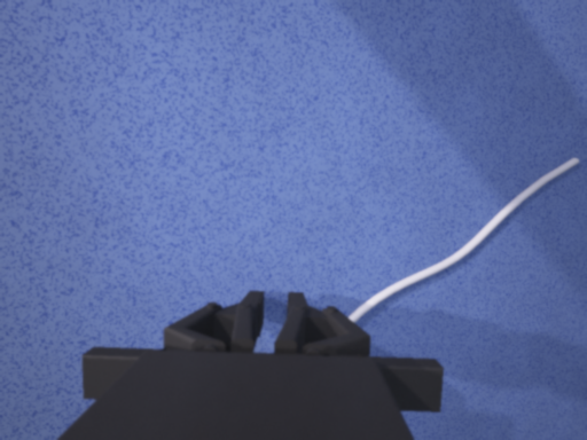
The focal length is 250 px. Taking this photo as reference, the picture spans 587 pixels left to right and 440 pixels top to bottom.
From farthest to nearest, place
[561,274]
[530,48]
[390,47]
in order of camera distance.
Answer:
[561,274] > [530,48] > [390,47]

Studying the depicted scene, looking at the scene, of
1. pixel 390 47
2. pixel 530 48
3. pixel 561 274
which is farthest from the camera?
pixel 561 274

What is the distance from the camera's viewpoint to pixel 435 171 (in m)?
0.168

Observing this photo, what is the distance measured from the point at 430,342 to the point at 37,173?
0.258 meters

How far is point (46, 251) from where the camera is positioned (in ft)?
0.392

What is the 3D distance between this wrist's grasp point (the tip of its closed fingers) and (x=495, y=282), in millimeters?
177

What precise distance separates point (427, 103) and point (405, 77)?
0.87 inches

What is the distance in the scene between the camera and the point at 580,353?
0.790 feet

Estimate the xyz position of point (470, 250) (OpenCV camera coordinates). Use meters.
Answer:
(0.126, 0.022, 0.180)

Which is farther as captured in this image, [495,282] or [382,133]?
[495,282]

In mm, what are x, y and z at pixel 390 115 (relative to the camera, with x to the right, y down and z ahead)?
(59, -64, 154)

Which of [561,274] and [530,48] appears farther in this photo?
[561,274]

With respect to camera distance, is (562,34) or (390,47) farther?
(562,34)

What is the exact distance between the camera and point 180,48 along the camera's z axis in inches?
4.76

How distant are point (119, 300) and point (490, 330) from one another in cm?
26.5

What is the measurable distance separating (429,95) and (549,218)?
150 millimetres

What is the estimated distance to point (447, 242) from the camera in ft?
0.590

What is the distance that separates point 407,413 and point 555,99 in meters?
0.261

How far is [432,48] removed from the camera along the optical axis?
0.154 metres

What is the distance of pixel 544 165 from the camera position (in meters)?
0.192

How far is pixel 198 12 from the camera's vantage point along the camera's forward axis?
0.121 meters

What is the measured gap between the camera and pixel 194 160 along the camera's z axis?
13.0cm

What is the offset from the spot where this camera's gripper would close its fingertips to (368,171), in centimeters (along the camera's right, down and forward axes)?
(5.7, -8.0, 1.1)

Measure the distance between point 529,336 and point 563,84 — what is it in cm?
20.3

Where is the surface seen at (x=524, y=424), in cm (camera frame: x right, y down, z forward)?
(21.6, 19.1, 23.5)
